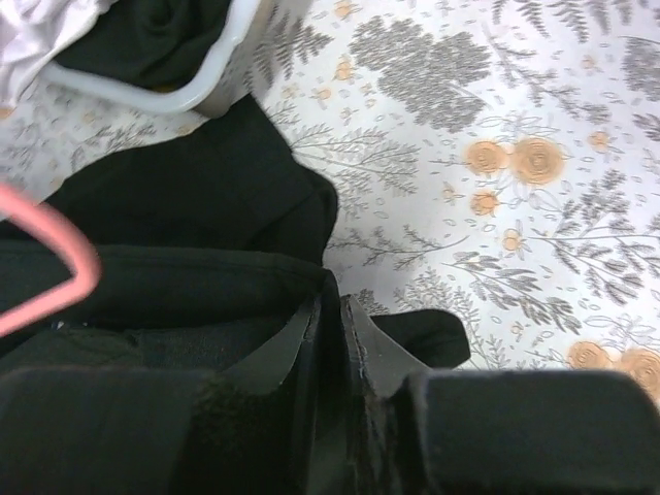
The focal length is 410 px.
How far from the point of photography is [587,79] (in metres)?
0.330

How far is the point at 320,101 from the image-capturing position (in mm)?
351

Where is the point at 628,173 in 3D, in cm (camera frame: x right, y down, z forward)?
(23.5, -6.3, 31.8)

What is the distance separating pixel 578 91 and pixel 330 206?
0.741 ft

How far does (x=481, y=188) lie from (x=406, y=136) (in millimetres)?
75

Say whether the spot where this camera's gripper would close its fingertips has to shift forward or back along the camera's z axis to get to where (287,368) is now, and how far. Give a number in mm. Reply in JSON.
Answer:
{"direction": "back", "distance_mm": 69}

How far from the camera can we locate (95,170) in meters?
0.338

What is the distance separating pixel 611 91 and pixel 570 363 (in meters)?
0.223

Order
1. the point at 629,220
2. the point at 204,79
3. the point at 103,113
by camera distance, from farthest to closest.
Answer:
the point at 103,113, the point at 629,220, the point at 204,79

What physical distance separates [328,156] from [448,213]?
0.111 meters

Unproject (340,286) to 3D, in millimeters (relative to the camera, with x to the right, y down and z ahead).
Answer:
(6, 28, 331)

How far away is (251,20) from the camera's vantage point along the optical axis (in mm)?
253

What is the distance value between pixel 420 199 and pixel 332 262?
0.291ft

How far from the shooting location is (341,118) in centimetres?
34.7

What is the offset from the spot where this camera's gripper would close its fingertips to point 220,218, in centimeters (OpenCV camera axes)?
(-8.8, -4.5, 16.5)

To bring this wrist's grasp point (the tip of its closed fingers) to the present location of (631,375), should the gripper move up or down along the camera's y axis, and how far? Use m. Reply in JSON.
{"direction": "down", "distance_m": 0.075}

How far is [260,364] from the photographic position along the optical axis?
0.083 meters

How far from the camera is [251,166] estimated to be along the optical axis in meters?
0.327

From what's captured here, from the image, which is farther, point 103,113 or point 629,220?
point 103,113

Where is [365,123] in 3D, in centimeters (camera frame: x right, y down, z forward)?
(2.7, -11.0, 34.5)

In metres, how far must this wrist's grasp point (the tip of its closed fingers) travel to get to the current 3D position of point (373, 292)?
0.182

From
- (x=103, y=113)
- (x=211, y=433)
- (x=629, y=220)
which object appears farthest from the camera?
(x=103, y=113)

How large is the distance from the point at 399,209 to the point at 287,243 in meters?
0.097

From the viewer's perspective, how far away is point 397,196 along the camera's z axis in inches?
13.18

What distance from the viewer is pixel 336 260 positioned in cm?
33.4

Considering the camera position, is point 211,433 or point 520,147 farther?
point 520,147
